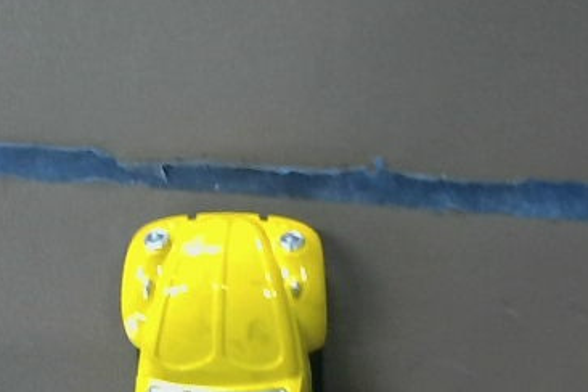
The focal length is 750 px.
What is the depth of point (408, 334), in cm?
19.0
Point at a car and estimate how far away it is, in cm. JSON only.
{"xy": [222, 288], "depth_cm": 16.5}
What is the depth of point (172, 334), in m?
0.164
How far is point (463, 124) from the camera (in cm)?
18.7
